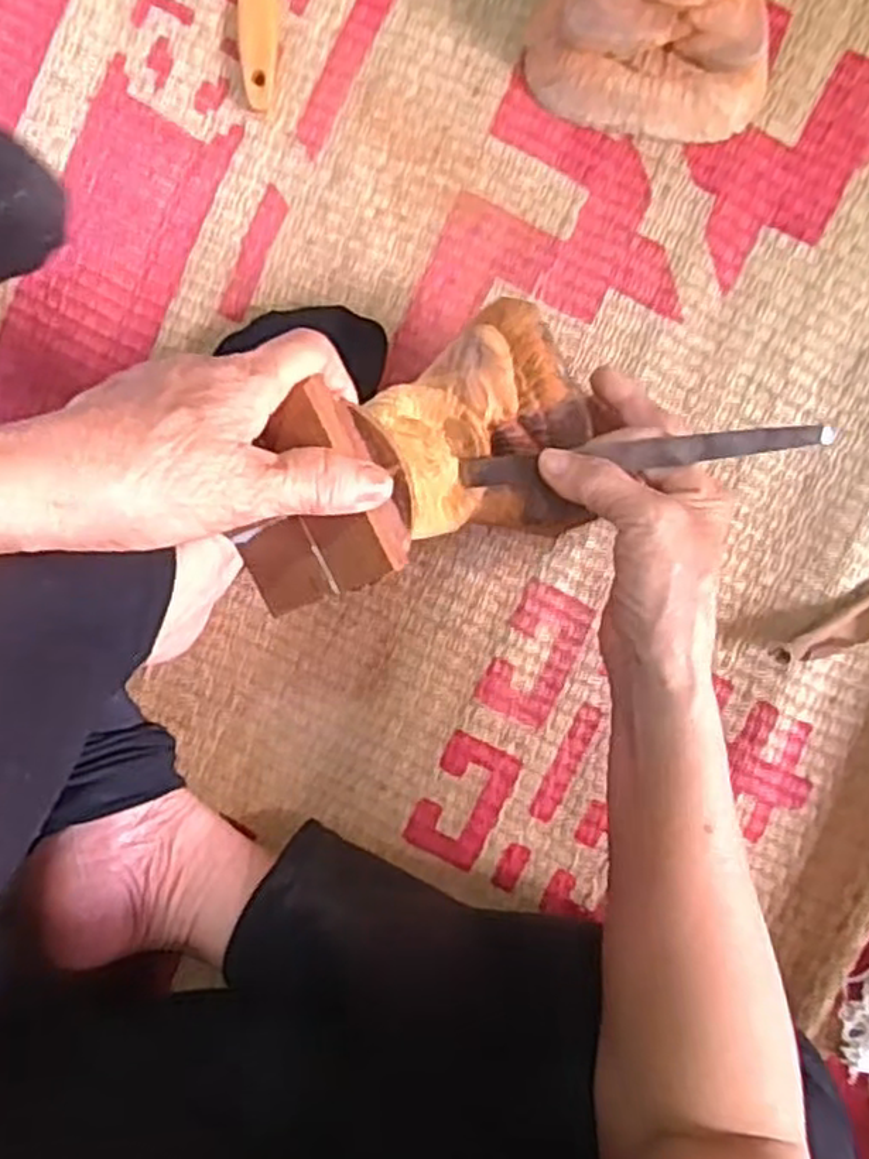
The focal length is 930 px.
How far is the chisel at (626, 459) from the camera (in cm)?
43.1
